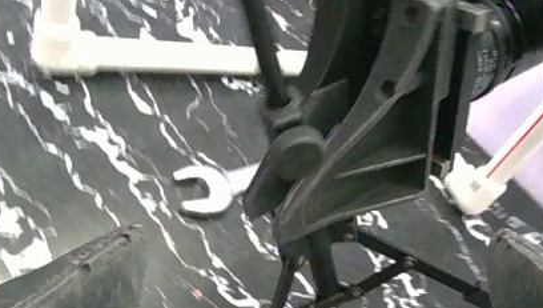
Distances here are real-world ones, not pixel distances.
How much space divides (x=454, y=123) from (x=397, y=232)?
0.270m

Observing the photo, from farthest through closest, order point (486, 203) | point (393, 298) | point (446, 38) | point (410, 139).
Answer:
1. point (486, 203)
2. point (393, 298)
3. point (410, 139)
4. point (446, 38)

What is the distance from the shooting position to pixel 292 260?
28.9 cm

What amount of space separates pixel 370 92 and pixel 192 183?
25.4 centimetres

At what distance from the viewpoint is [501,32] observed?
0.940ft

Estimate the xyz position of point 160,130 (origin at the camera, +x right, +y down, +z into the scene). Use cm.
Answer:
(-9.4, -2.0, 50.5)

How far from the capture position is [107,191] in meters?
0.445

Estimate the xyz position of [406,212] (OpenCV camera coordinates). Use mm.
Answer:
(132, 57, 549)

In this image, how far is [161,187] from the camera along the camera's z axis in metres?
0.466

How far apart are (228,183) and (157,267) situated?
98mm

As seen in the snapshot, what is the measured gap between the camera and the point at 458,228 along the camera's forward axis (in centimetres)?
56.0

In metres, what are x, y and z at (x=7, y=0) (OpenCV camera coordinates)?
(-0.238, -0.138, 0.546)

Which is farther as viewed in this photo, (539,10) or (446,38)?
(539,10)

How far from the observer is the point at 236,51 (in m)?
0.578

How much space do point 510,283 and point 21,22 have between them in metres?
0.513

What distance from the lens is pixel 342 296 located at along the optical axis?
12.69 inches

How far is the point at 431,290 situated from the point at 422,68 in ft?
0.989

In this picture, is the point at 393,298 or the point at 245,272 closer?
the point at 245,272

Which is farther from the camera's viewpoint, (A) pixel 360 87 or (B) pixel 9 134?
(B) pixel 9 134

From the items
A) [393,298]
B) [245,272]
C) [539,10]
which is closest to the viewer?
[539,10]

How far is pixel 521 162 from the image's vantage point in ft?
1.750

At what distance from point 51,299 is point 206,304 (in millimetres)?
317

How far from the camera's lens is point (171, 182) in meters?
0.471
